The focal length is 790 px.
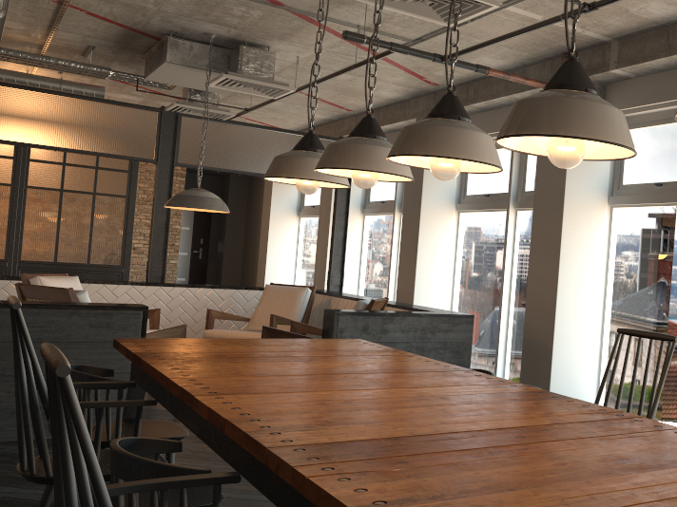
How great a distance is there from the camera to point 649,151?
6147mm

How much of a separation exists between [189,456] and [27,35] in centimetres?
531

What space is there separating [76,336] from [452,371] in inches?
123

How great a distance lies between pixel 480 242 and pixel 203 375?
19.3 feet

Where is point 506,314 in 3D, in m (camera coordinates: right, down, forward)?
(1.60, 0.62, 7.99)

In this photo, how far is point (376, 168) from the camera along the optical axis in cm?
304

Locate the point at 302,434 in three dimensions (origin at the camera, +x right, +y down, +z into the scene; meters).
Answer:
(-0.08, 0.45, 2.15)

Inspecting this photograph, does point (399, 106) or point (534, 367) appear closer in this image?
point (534, 367)

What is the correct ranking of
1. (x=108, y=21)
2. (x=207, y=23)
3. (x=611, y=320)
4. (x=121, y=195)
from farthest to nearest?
1. (x=121, y=195)
2. (x=108, y=21)
3. (x=207, y=23)
4. (x=611, y=320)

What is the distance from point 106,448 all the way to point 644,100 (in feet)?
14.5

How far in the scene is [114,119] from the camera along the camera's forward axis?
393 inches

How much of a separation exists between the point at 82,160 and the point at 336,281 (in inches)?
122

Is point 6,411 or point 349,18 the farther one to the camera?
point 349,18

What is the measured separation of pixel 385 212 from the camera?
11.0 meters

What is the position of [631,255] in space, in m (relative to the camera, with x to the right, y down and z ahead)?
(2.31, 0.01, 6.24)

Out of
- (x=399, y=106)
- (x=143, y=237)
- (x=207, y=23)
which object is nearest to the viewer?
(x=207, y=23)

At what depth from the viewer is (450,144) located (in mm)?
2423

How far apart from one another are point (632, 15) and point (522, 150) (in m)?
3.80

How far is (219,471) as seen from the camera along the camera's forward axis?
4930 mm

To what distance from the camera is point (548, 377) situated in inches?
250

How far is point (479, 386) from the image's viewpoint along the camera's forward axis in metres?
2.98

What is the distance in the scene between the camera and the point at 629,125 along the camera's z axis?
21.0ft

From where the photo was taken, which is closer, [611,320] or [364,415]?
[364,415]
